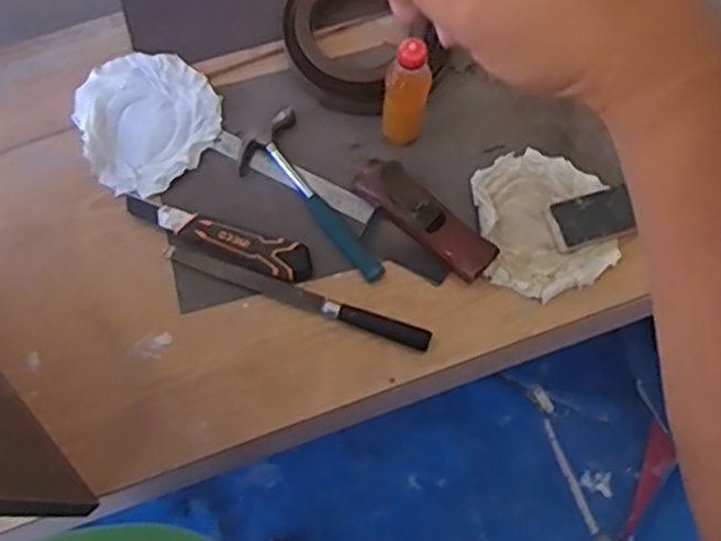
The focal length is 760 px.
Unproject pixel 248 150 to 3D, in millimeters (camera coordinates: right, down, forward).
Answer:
(-138, -149, 935)

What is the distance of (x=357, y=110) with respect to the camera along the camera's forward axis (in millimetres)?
976

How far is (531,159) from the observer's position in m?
0.94

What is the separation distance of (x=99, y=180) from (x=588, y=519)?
1033 millimetres

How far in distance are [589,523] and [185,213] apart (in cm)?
94.5

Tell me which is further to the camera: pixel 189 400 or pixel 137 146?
pixel 137 146

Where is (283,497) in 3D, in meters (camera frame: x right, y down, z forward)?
(-0.139, 0.407, 1.358)

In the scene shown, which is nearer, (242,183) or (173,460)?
(173,460)

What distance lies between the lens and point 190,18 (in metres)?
0.99

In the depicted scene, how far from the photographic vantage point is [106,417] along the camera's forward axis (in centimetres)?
84.3

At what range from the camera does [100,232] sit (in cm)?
91.5

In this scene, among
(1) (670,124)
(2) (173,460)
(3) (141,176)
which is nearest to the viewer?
(1) (670,124)

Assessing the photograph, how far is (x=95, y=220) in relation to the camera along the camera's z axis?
0.92 metres

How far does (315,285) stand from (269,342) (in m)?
0.09

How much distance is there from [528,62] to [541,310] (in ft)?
2.17

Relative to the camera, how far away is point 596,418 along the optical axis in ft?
4.71

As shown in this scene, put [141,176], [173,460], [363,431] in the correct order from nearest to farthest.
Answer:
1. [173,460]
2. [141,176]
3. [363,431]

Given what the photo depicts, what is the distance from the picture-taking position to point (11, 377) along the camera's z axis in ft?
2.82

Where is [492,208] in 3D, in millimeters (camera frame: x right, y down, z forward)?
(156, -73, 899)

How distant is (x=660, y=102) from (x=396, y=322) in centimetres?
64.4

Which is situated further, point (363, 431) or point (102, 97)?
point (363, 431)

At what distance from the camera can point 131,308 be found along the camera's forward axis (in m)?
0.89

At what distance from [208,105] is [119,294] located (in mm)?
264
